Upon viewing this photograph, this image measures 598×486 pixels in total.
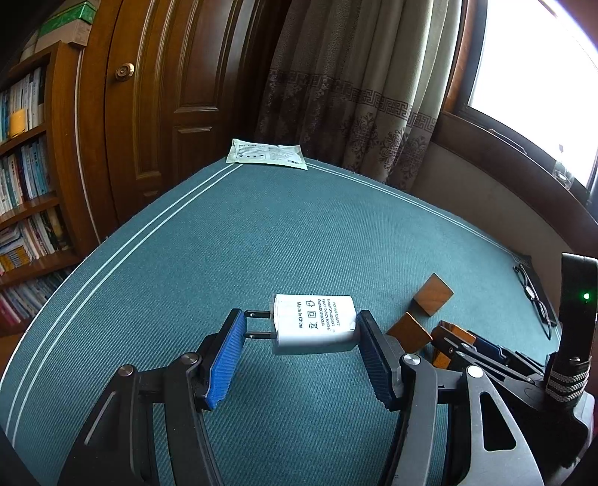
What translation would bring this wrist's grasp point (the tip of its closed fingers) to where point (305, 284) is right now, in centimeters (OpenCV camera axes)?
(0.6, -0.6, 7.5)

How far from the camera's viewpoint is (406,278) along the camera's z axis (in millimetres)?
239

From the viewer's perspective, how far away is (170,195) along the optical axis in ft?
0.863

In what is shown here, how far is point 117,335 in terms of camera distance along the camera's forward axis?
4.91 inches

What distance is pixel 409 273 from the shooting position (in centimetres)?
24.7

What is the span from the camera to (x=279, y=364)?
0.146 meters

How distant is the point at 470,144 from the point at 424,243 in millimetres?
444

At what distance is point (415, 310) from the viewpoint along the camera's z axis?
8.11 inches

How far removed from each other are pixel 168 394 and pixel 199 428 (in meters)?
0.017

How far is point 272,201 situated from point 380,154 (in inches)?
17.29

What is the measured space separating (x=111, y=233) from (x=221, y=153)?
618 mm

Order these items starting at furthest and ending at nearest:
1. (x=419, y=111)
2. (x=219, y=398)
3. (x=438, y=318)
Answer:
1. (x=419, y=111)
2. (x=438, y=318)
3. (x=219, y=398)

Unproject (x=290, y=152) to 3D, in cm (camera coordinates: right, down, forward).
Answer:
(-1.7, -20.4, 43.6)

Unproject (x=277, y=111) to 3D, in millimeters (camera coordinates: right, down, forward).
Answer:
(-76, -506, 711)

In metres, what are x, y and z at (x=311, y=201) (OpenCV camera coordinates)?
(0.017, -0.072, 0.316)

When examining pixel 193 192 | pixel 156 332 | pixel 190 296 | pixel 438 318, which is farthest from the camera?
pixel 193 192

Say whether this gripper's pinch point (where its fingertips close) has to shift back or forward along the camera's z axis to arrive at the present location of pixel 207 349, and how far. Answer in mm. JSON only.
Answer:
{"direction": "back", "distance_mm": 50}

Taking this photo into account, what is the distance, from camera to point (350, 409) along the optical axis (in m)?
0.128

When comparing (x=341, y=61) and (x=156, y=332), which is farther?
(x=341, y=61)

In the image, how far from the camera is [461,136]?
0.473 meters

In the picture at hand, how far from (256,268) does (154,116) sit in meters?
0.831

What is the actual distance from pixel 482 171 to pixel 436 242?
385 mm

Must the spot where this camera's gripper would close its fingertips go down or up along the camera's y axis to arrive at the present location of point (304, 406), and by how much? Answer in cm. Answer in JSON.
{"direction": "down", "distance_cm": 6.6}

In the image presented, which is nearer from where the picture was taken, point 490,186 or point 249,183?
point 249,183

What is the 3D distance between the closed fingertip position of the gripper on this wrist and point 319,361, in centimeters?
5.2

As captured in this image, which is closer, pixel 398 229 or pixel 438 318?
pixel 438 318

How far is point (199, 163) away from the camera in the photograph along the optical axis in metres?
0.851
